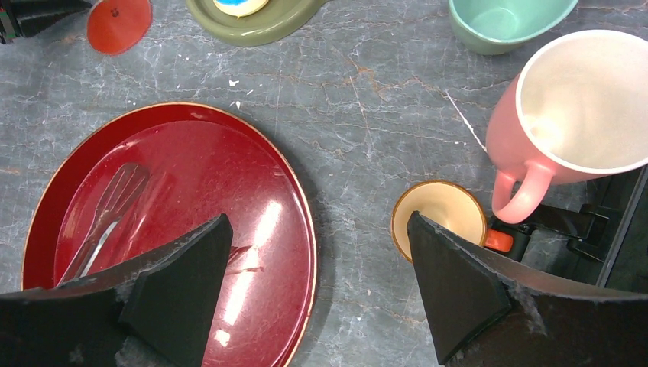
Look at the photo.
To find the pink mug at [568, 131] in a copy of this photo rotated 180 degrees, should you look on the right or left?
Left.
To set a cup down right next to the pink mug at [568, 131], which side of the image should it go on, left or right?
Right.
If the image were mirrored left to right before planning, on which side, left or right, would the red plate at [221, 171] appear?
Right.
